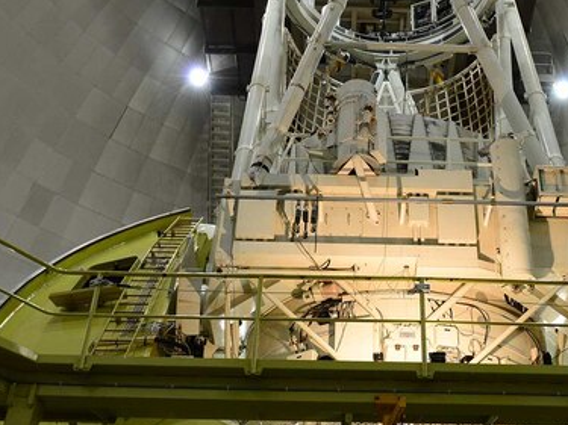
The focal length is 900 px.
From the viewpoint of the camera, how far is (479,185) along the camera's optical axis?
1171cm

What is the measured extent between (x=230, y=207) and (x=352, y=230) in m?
1.57

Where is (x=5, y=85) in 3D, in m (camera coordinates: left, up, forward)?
(6.80, 3.10, 23.16)

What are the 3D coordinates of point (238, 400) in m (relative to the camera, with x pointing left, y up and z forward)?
(0.45, -1.89, 9.02)

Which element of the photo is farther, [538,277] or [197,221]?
[197,221]

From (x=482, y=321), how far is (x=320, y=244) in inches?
95.7

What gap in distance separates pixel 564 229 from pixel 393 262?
2.24 m

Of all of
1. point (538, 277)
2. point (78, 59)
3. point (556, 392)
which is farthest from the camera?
point (78, 59)

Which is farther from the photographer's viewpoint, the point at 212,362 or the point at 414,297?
the point at 414,297

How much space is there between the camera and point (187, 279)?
38.3 ft

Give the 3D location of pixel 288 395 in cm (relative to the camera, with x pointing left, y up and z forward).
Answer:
(-5, -185, 898)

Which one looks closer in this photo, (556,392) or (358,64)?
(556,392)

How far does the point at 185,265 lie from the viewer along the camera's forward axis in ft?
42.1

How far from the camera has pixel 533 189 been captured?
38.7ft

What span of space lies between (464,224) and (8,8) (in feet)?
51.7

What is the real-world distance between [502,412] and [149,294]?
6.23 meters

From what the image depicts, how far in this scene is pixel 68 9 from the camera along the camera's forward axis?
24.3 m

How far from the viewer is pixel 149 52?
1021 inches

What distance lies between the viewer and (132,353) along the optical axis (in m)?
11.4

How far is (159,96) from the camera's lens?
85.5 feet

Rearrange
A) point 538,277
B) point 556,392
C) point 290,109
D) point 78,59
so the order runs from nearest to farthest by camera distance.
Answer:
point 556,392
point 538,277
point 290,109
point 78,59

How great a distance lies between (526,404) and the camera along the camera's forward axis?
8751 mm

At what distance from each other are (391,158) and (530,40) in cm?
1410
